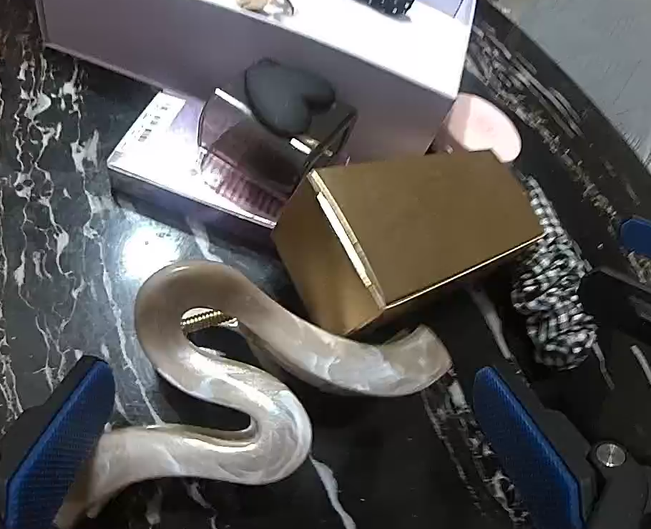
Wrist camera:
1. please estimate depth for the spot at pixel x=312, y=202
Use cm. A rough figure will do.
The range from the camera to the spot at pixel x=312, y=202 is 12 cm.
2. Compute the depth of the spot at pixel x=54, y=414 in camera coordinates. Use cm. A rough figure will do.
The depth of the spot at pixel x=54, y=414 is 8 cm.
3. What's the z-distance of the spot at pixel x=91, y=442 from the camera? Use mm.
The z-distance from the camera to the spot at pixel x=91, y=442 is 90 mm.
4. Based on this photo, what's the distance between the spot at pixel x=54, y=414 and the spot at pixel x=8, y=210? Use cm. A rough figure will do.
The distance from the spot at pixel x=54, y=414 to the spot at pixel x=8, y=210 is 11 cm.
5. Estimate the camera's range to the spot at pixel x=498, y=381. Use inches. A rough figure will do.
The spot at pixel x=498, y=381 appears at a camera distance of 4 in.
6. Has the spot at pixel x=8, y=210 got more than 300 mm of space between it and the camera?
no
